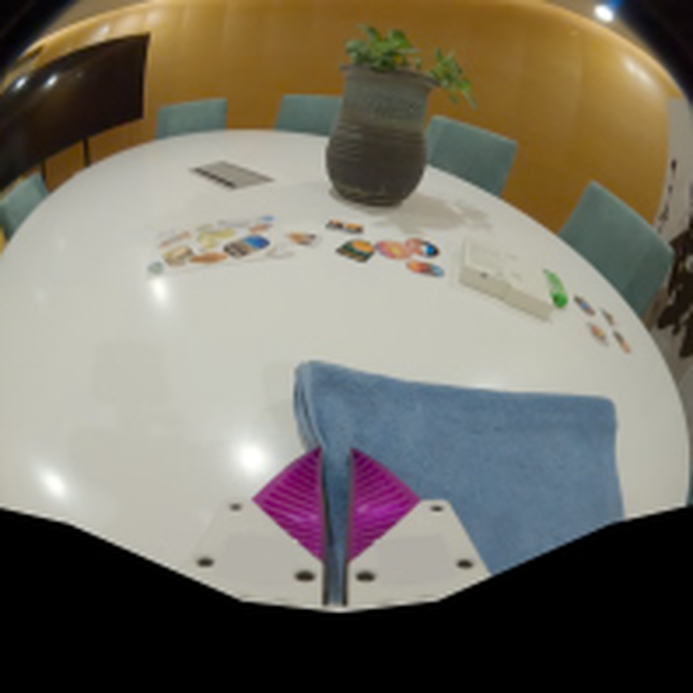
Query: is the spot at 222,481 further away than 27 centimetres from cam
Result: No
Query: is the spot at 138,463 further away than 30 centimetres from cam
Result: No
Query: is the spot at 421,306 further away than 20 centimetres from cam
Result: Yes
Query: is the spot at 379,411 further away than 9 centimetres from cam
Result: Yes
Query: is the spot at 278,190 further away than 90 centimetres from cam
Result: No
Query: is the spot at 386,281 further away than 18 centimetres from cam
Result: Yes
